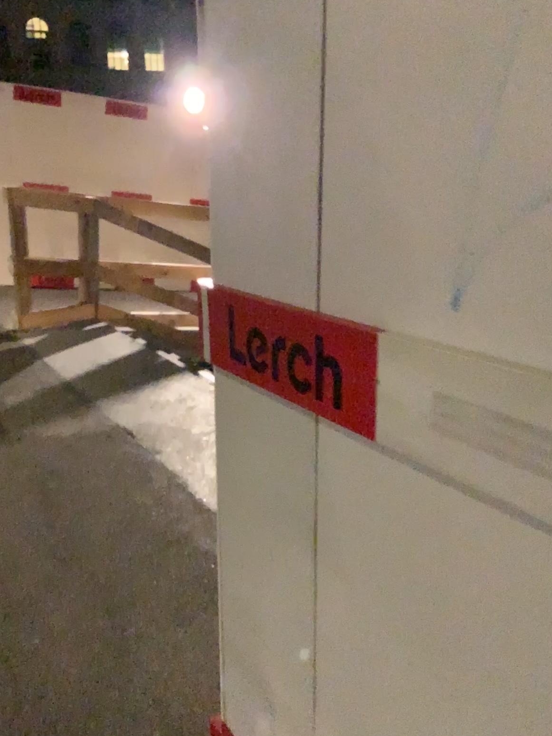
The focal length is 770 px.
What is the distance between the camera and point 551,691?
0.82 metres

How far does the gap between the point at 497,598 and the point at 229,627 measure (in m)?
0.85

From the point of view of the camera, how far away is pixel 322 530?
3.88 ft

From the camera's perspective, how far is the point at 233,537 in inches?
58.0

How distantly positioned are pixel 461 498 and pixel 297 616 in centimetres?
56

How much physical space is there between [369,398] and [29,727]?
4.54ft

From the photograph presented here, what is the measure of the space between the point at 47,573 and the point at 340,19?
2100 mm

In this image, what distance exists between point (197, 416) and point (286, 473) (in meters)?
2.77

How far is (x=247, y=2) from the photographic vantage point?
1.15m

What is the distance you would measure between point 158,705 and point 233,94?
1.48 m

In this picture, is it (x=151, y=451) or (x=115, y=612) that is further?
(x=151, y=451)

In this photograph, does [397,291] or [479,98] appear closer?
[479,98]

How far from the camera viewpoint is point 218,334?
136 cm

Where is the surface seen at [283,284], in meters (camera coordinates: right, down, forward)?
(0.01, -0.13, 1.19)

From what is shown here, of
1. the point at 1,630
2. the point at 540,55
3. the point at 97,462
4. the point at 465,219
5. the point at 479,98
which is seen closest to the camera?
the point at 540,55

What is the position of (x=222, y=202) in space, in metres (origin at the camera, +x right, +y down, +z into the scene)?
(-0.09, -0.29, 1.32)

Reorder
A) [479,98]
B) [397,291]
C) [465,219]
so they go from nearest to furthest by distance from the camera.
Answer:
[479,98], [465,219], [397,291]

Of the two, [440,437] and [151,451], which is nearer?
[440,437]

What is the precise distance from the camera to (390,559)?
3.36ft

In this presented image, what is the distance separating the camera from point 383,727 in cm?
111

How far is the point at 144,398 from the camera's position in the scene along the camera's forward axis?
4273 mm

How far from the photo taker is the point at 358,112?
965mm

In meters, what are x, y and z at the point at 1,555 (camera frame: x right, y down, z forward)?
(-0.96, 0.66, 2.64)
